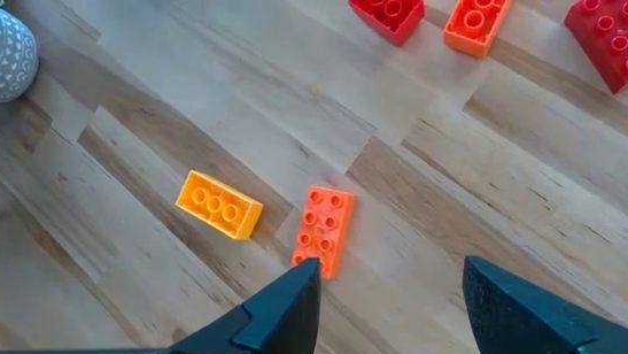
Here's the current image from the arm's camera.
**Question:** What lateral offset do the fingertips have to make up to be aligned with the red block seen at column 622, row 41? I need it in meters.
**Answer:** Measured left/right from the fingertips, the red block seen at column 622, row 41 sits 0.16 metres to the right.

**Question:** What's the depth to the red block seen at column 622, row 41? I need it in meters.
**Answer:** The camera sees the red block seen at column 622, row 41 at a depth of 0.23 metres.

**Question:** What's the along-axis gap between the gripper tips and the orange block seen at column 209, row 199? I need it in meters.
**Answer:** In the gripper's forward direction, the gap from the tips to the orange block seen at column 209, row 199 measures 0.18 metres.

**Question:** Left or right: which way must the jaws travel to line up with the orange block seen at column 209, row 199?
**Answer:** With the gripper as reference, the orange block seen at column 209, row 199 sits to the left.

